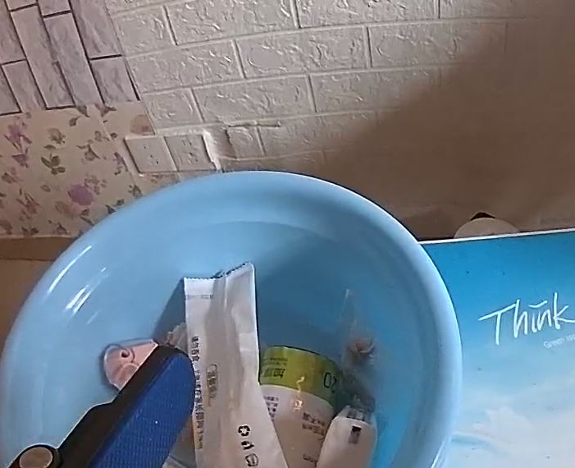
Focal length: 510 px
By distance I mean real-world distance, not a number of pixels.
Prompt: Find the distance between the spot at pixel column 252, row 122 and the spot at pixel column 327, row 121. No need to be exact.
Response: approximately 13 cm

Prompt: Looking at this photo, what's the depth of the spot at pixel column 252, row 122? No need to be exact.
Response: approximately 83 cm

Prompt: Estimate how far from the lens the spot at pixel column 518, row 303 is. No need to be exact.
Response: approximately 32 cm

Prompt: Quick one: depth of the spot at pixel column 116, row 350? No need to be exact.
Response: approximately 32 cm

Prompt: I need the actual distance from the spot at pixel column 518, row 303 to the spot at pixel column 116, row 350, not the on-screen one. No need to be exact.
Response: approximately 27 cm

Prompt: How far into the scene is the spot at pixel column 513, row 318, counting from the camera? No need to be exact.
Response: approximately 31 cm

Prompt: From where this photo was taken, how far away is the spot at pixel column 231, row 56? No need to be exact.
Response: approximately 74 cm

